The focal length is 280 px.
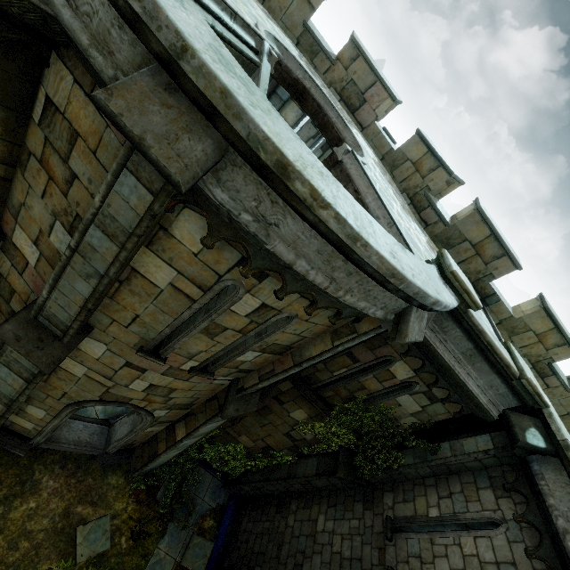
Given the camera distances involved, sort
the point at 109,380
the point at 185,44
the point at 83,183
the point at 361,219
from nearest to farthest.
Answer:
the point at 185,44
the point at 361,219
the point at 83,183
the point at 109,380

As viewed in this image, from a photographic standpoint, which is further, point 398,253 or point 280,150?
point 398,253

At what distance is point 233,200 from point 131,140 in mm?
921

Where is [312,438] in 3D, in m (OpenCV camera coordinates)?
(0.87, 4.91, 9.11)

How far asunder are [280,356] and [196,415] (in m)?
3.29

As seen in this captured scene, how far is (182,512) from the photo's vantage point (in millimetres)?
9359

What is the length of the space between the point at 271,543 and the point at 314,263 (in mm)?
9760

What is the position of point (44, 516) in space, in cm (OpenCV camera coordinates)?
(-632, 607, 748)

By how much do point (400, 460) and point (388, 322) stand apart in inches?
207

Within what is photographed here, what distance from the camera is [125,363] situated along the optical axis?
17.5 ft

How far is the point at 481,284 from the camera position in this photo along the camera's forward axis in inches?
350

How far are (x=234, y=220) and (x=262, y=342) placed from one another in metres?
2.50

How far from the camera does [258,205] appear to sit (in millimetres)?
2723

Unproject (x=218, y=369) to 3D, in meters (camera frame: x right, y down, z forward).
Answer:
(-1.29, 1.63, 5.54)

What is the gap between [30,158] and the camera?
3691mm

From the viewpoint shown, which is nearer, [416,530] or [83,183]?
[83,183]

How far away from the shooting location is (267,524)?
30.1 feet

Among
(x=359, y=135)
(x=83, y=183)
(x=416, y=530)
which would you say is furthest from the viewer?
(x=359, y=135)

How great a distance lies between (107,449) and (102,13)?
10.1 m

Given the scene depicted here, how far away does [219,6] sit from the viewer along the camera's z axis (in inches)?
159

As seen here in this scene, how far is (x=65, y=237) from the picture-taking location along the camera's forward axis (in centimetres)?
395

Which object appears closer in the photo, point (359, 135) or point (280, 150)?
point (280, 150)

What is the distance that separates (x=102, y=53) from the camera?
7.84ft
